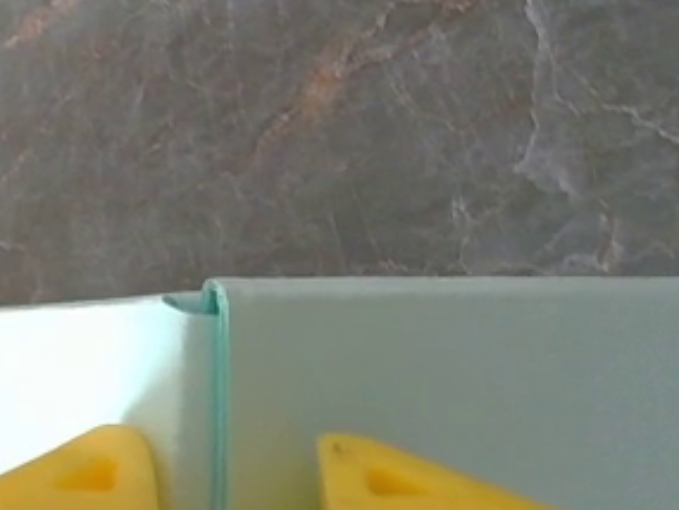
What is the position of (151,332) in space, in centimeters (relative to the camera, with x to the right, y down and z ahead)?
(-1.8, 0.7, 8.7)

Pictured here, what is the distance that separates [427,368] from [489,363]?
0.010m

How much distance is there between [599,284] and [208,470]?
0.207 ft

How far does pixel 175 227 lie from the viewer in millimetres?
246

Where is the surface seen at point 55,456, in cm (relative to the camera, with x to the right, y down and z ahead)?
(-2.6, 1.8, 8.5)

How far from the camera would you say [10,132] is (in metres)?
0.318

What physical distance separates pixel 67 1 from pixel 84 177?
59mm

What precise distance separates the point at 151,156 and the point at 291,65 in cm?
6.2

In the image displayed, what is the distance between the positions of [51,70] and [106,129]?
4.3 cm

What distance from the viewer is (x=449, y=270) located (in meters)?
0.182

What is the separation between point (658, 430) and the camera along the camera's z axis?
132 millimetres

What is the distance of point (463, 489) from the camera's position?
82 mm

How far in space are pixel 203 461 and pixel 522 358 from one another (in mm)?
44

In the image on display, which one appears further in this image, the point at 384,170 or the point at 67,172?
the point at 67,172

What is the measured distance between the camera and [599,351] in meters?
0.124

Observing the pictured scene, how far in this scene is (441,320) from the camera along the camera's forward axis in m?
0.105

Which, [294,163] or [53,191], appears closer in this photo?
[294,163]

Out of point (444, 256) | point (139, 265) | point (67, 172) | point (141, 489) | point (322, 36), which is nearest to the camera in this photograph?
point (141, 489)

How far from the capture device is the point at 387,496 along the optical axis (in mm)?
80

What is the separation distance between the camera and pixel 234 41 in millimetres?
227

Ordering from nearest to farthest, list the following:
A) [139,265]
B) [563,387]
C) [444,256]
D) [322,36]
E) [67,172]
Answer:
1. [563,387]
2. [444,256]
3. [322,36]
4. [139,265]
5. [67,172]

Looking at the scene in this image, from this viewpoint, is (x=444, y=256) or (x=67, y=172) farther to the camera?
(x=67, y=172)

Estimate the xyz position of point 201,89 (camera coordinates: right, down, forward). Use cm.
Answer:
(-3.6, -4.3, 23.7)
